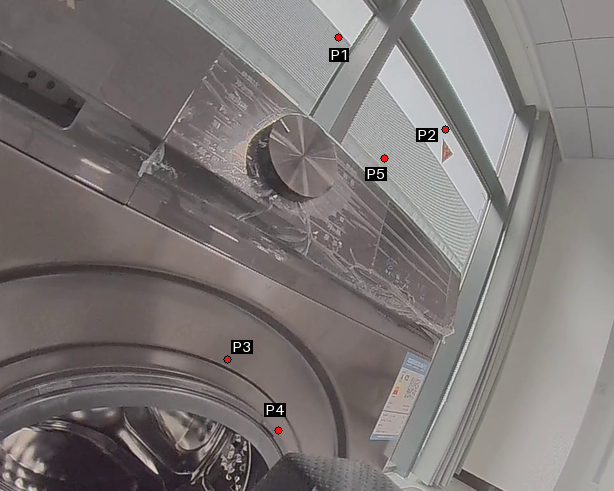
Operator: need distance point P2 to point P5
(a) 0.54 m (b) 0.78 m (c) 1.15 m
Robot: a
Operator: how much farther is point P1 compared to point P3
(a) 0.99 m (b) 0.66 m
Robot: a
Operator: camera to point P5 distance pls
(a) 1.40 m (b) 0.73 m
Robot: a
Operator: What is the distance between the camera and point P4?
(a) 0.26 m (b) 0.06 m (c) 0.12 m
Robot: a
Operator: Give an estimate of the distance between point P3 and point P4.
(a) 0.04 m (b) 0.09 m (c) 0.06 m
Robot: b
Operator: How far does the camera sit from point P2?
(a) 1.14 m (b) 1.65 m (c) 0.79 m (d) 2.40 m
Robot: b
